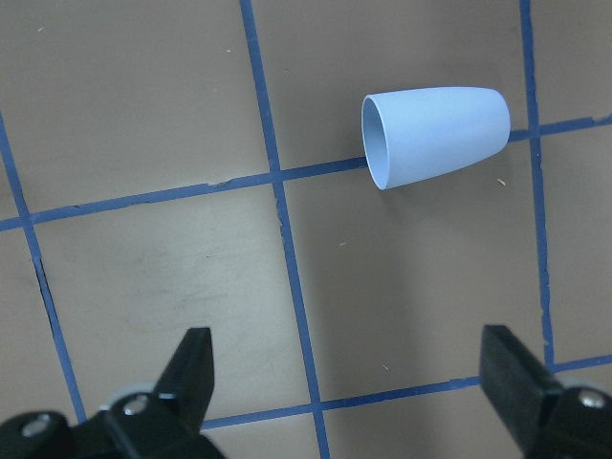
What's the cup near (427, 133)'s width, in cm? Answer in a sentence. For the cup near (427, 133), the width is 6.9cm.
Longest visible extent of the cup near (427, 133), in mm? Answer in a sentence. The estimated length of the cup near (427, 133) is 118mm.
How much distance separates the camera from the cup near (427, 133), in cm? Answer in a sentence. The cup near (427, 133) sits 33.6cm from the camera.
